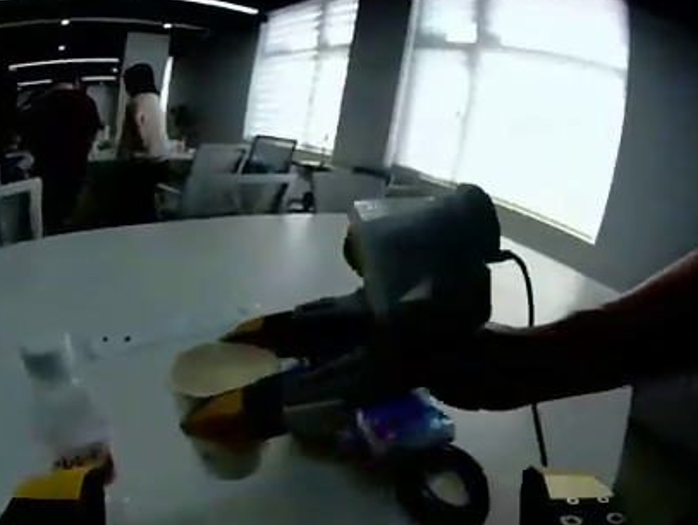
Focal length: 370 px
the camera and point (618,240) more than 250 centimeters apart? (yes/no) No.
